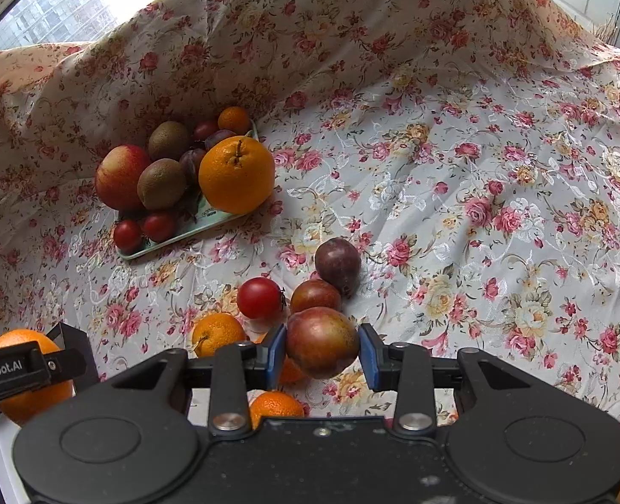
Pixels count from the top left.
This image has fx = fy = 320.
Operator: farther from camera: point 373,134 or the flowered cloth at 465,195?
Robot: It's point 373,134.
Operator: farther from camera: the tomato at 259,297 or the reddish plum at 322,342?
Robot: It's the tomato.
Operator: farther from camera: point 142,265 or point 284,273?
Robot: It's point 142,265.
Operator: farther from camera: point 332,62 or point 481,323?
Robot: It's point 332,62.
